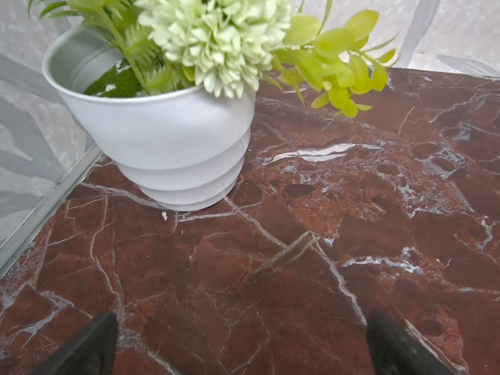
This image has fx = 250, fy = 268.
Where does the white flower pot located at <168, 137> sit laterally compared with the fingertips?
Around 4 cm left.
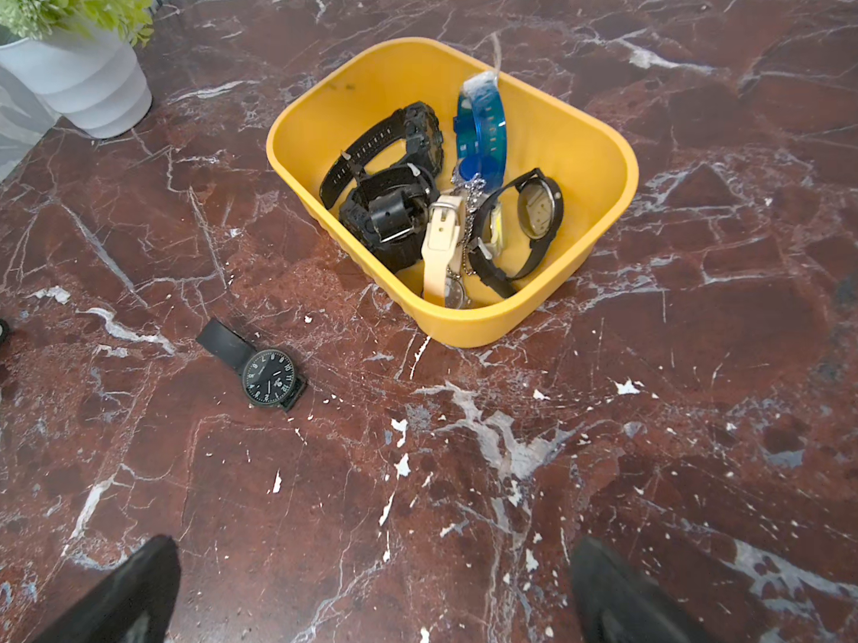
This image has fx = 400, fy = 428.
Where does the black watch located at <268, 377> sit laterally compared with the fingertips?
Around 8 cm left.
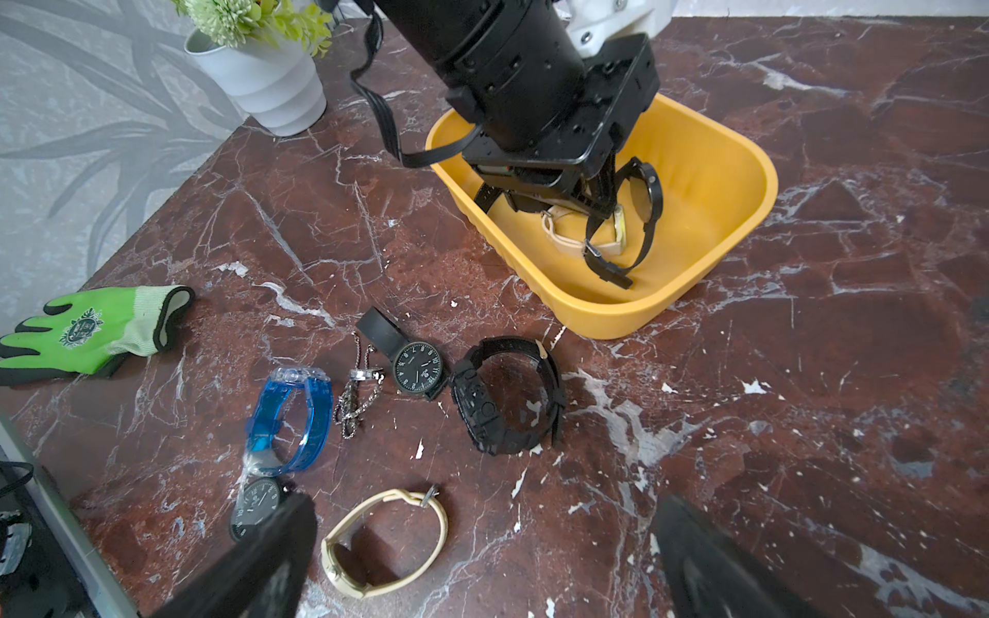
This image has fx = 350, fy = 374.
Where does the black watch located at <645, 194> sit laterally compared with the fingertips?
Around 11 cm right.
